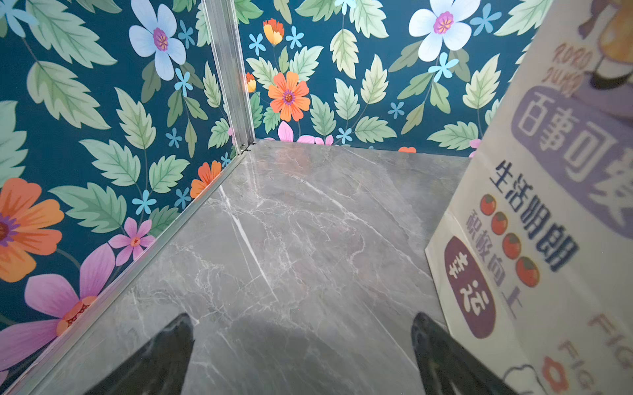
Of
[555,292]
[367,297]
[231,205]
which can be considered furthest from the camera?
[231,205]

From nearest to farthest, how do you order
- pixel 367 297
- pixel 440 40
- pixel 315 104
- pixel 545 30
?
pixel 545 30
pixel 367 297
pixel 440 40
pixel 315 104

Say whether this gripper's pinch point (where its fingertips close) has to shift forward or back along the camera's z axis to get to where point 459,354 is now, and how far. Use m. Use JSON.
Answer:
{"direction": "back", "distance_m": 0.024}

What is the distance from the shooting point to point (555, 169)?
0.343ft

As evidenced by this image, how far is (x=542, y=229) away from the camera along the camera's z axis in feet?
0.353

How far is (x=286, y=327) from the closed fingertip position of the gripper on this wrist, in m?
0.103

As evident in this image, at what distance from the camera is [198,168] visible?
0.406 meters

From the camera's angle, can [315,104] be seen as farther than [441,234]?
Yes

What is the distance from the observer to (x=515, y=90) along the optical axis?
0.440 ft

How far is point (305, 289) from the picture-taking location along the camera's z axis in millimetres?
208

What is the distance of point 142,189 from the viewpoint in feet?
0.998

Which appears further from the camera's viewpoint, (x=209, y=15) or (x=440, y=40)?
(x=209, y=15)

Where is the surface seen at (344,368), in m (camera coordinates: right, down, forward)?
(0.030, 0.116, 0.161)

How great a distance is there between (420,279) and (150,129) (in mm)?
374

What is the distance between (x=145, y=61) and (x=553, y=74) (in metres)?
0.390

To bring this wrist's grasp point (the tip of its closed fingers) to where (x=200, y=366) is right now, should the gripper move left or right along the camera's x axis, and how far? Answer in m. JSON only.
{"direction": "left", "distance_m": 0.076}

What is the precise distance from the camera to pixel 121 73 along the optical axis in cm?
26.2

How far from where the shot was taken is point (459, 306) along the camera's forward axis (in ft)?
0.547

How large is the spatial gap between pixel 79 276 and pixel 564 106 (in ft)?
1.362

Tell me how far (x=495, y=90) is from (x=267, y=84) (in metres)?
0.389

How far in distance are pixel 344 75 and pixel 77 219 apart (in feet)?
1.370

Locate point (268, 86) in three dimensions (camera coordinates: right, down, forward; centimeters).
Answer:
(-7.0, -21.0, 43.9)

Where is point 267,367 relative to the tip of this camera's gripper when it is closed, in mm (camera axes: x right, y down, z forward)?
(-26, 65, 69)

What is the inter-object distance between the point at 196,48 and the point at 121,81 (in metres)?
0.148

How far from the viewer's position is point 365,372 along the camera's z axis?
0.522ft

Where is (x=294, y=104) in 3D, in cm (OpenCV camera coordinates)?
(-1.9, -18.0, 44.5)

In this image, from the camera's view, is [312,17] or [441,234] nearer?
[441,234]
